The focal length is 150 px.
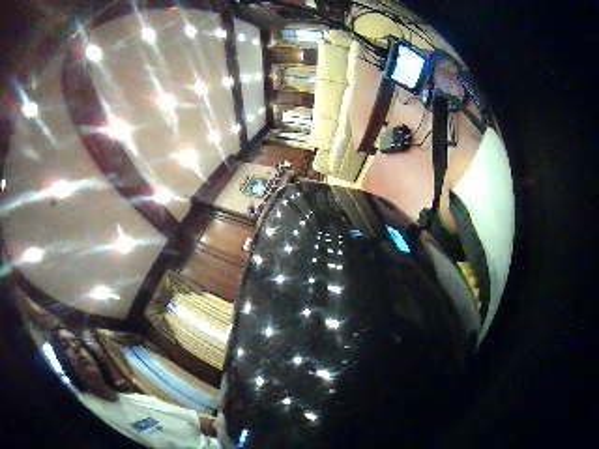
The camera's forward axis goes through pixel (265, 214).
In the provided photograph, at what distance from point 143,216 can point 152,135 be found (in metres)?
1.972

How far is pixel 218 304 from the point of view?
2.749 m

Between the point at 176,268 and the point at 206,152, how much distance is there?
359.8cm

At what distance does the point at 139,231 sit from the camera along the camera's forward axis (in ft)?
9.337

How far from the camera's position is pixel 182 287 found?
299.7 centimetres

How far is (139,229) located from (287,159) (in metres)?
4.997

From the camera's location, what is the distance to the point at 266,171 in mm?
4681

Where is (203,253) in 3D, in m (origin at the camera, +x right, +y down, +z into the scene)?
(-1.684, 1.038, 3.624)

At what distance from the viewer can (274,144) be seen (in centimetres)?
558.4

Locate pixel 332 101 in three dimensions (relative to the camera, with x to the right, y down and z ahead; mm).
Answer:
(903, -1549, 1542)

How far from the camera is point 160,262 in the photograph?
135.09 inches

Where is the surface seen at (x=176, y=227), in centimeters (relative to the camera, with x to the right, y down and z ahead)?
(-264.7, 37.0, 387.8)

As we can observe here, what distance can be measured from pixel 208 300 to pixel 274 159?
4.757m

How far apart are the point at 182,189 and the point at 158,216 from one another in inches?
40.19

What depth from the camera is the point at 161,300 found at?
2.811 metres

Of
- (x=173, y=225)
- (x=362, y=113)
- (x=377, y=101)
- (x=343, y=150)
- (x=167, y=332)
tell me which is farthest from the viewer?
(x=173, y=225)

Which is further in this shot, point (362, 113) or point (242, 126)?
point (242, 126)

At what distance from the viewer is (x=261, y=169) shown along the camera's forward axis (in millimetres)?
4779

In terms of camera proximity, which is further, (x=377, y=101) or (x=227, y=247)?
(x=227, y=247)

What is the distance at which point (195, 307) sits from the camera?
2.716 m

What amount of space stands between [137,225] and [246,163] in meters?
3.925

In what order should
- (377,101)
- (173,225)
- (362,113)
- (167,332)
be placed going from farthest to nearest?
1. (173,225)
2. (167,332)
3. (362,113)
4. (377,101)
